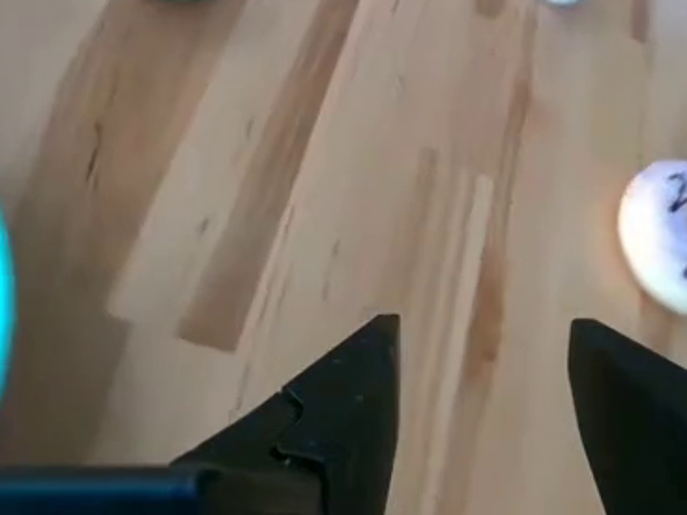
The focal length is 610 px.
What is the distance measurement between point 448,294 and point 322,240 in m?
0.059

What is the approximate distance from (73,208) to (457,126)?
0.543 feet

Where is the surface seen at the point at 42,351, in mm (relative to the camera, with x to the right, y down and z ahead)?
(-91, 29, 204)

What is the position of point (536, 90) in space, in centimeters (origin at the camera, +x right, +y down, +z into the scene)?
(10.3, -9.0, 31.1)

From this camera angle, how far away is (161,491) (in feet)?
0.119

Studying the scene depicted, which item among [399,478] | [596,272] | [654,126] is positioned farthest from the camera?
[654,126]

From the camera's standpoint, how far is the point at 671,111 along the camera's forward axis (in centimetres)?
35.0

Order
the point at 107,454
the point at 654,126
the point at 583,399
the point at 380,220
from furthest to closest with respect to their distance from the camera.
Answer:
the point at 654,126 > the point at 380,220 > the point at 107,454 > the point at 583,399

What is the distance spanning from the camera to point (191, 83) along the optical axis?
247 millimetres

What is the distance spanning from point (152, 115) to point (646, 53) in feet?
0.981

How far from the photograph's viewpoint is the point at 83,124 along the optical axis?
228 millimetres

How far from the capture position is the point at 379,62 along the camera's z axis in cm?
28.1

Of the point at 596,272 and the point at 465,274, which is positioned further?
the point at 596,272

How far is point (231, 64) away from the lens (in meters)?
0.255

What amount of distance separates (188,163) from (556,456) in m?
0.193

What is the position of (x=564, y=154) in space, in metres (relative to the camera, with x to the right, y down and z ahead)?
(0.117, -0.055, 0.306)

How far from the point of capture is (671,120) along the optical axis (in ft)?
1.139

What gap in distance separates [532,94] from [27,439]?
0.265 m

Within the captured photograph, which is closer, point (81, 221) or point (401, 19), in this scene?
point (81, 221)

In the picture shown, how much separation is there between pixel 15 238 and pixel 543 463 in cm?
21.4

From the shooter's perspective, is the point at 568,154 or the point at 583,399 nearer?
the point at 583,399

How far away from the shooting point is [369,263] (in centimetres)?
25.0

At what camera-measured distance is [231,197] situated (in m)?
0.238
